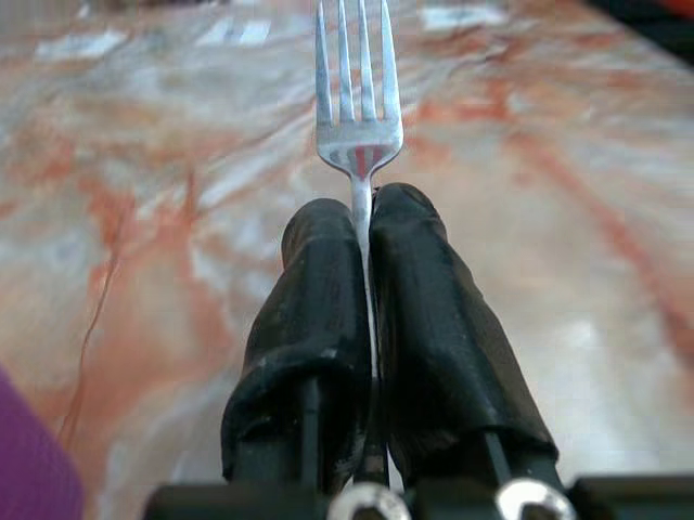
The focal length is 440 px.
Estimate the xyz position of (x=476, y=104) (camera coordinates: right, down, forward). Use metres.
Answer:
(0.090, -0.105, 0.305)

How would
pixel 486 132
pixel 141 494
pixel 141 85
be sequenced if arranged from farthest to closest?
pixel 141 85 > pixel 486 132 > pixel 141 494

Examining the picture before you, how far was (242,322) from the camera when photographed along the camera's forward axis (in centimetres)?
18.6

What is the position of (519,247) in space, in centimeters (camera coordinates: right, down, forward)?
(8.2, -0.4, 20.8)

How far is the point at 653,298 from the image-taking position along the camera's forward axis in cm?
18.1

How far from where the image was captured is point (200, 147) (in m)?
0.28

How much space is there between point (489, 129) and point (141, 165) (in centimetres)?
22.1

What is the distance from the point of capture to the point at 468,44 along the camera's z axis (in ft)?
1.27

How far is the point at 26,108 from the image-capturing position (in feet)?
1.14

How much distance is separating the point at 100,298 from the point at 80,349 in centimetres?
2.7

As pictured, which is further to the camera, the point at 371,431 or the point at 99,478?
the point at 99,478

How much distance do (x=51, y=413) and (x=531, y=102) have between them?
0.32 metres

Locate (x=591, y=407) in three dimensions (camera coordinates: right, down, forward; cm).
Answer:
(8.3, 5.2, 14.9)

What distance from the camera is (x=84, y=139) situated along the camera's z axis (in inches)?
11.95

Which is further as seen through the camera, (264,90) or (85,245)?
(264,90)

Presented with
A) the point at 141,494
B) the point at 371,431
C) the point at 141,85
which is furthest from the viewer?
the point at 141,85

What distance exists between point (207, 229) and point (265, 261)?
41 millimetres

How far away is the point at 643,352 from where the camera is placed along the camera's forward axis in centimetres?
16.3

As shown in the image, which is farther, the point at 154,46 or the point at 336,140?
the point at 154,46

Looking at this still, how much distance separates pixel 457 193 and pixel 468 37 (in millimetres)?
236

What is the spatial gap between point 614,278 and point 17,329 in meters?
0.26

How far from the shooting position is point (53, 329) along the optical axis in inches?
7.46

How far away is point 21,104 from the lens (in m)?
0.35
